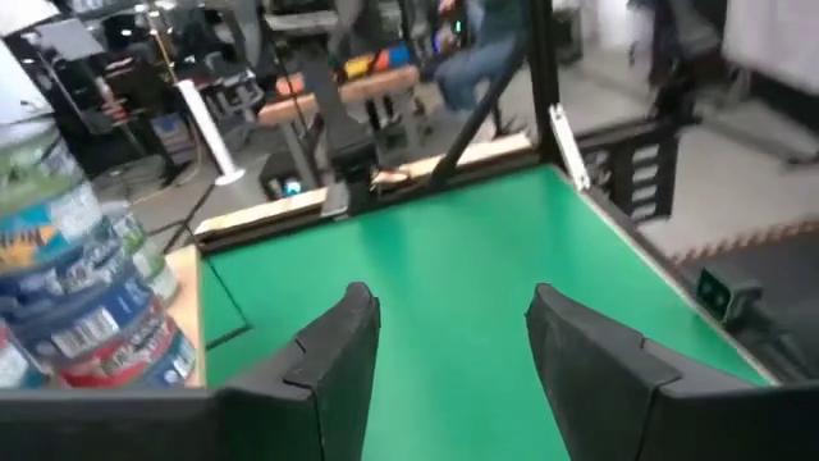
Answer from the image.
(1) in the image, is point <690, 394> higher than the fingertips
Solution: No.
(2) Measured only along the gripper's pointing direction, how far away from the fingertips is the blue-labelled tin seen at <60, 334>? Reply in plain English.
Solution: Still 107 millimeters.
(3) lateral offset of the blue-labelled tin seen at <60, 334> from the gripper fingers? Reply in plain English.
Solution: 216 millimeters left, more or less.
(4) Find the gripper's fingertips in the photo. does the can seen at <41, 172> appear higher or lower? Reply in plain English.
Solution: The can seen at <41, 172> is higher in the photo.
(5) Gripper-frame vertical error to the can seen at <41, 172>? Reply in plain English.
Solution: You need 11 millimeters up.
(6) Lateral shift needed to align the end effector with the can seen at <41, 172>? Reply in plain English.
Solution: 212 millimeters left, approximately.
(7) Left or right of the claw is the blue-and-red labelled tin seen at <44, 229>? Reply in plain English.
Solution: Left!
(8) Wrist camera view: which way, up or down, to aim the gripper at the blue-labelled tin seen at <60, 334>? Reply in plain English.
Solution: Down, in its own frame.
